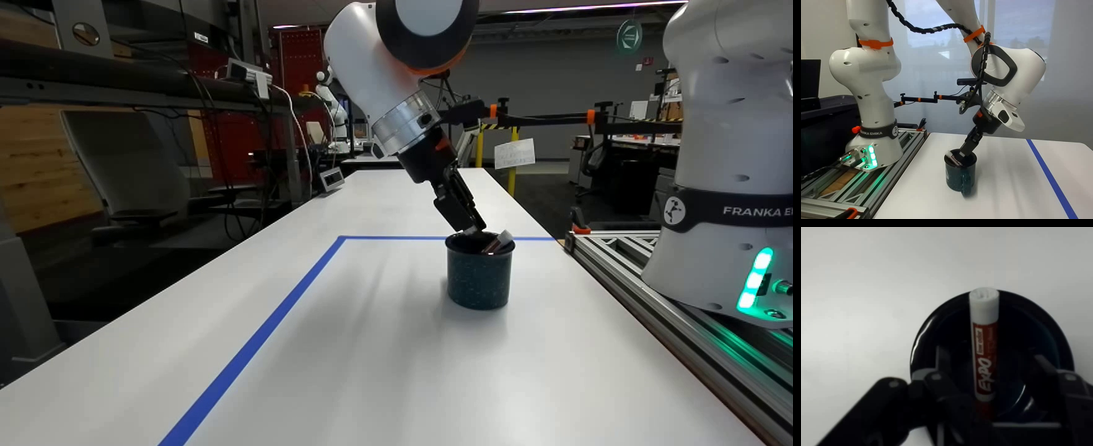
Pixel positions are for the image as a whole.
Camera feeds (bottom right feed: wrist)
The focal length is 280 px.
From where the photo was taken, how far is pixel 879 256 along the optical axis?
0.970 feet

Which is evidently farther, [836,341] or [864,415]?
[836,341]

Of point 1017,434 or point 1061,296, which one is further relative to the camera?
point 1061,296

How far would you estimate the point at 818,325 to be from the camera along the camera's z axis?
0.28m

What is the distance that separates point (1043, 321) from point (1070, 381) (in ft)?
0.20

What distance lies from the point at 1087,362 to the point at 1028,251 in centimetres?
12.3

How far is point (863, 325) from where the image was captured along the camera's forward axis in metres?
0.28

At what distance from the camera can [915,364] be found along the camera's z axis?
180mm

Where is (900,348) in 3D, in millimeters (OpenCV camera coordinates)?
(-46, 12, 274)

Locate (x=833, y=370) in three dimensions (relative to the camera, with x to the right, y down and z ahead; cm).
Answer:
(-11.4, 3.5, 27.5)

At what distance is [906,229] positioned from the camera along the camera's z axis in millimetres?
300

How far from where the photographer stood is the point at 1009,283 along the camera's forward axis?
0.28m

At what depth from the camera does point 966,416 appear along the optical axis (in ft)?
0.30

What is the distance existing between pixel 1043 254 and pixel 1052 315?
0.06m

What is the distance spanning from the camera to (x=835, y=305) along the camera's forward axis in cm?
28.8

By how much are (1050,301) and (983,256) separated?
81mm
